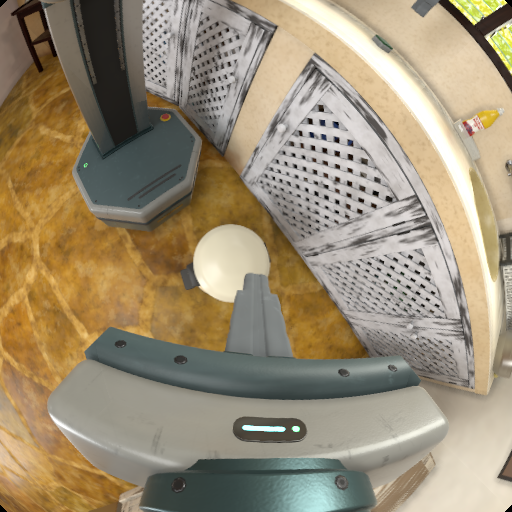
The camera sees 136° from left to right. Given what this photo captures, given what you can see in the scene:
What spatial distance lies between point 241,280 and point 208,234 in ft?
0.58

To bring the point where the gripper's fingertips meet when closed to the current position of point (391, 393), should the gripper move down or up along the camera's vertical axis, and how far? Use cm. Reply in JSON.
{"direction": "down", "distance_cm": 2.0}

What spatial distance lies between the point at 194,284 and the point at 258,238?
9.96 inches

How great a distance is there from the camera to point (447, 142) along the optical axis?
0.37 metres

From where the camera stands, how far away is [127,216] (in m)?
0.69

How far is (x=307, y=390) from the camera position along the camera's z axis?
5.8 centimetres

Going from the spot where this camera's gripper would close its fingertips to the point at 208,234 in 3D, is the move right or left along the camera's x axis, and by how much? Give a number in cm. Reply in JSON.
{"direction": "left", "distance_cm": 14.7}

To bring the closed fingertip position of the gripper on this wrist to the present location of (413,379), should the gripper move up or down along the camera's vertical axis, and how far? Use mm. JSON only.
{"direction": "down", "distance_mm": 21}

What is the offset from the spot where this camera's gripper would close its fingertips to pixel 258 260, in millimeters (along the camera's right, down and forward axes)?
(9, -14, 472)

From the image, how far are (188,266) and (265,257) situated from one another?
24.6 cm

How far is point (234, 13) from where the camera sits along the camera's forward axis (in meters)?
0.37

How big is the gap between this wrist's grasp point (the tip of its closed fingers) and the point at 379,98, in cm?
51.5

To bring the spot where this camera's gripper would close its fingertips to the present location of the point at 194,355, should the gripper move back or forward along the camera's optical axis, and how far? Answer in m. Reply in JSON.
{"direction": "back", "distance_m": 0.138}

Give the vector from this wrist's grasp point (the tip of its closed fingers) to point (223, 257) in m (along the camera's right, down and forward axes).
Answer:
(-0.096, -0.024, 0.431)

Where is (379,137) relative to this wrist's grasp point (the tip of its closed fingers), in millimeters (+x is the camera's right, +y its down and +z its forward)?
(316, -330, 221)

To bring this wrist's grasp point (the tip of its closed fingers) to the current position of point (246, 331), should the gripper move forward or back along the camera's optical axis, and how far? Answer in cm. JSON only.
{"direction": "back", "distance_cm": 10.0}

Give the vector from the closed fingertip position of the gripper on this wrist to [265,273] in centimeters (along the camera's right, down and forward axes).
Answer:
(3.2, 2.8, 48.4)

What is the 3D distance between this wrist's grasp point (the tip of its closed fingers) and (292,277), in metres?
0.95

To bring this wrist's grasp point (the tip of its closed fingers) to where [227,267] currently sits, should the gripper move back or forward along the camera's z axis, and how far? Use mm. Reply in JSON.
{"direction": "forward", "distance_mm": 431}

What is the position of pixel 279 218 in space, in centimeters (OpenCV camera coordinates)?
(11.9, -19.0, 107.7)
